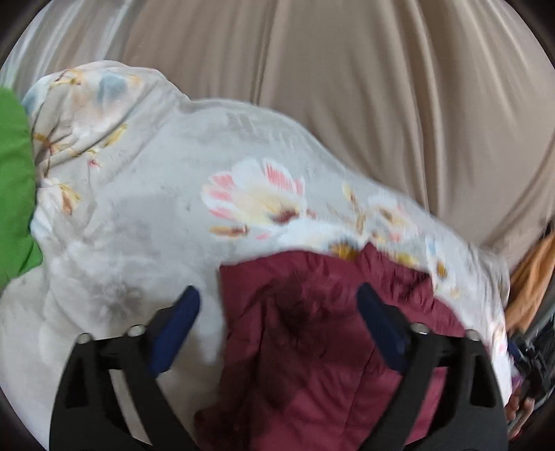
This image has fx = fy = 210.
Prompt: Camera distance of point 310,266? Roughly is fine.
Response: 280 millimetres

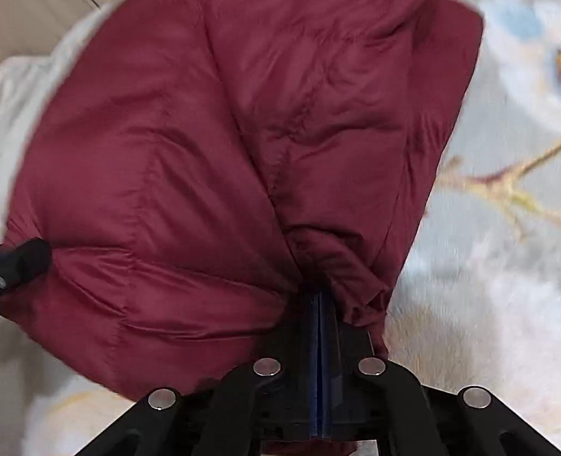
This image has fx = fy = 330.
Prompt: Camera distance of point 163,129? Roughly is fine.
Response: 111 millimetres

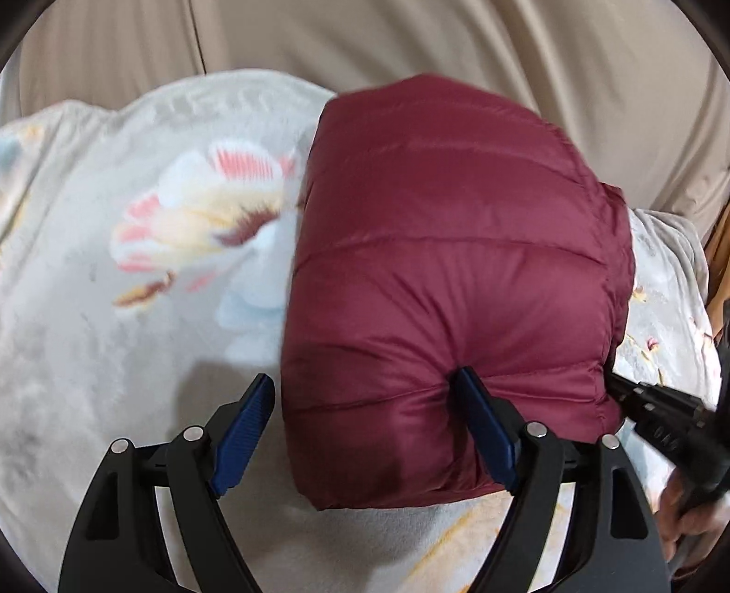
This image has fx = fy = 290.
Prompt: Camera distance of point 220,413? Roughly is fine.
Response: 79 millimetres

